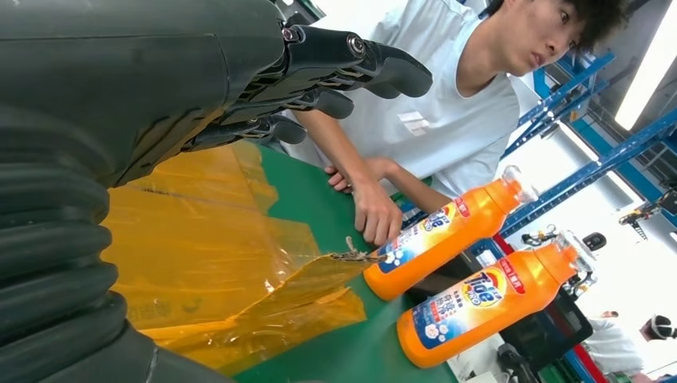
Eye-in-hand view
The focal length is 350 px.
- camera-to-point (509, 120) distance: 84.6 centimetres
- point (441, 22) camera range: 70.2 centimetres
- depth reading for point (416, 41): 71.9 centimetres
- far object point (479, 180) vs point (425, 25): point (479, 180)
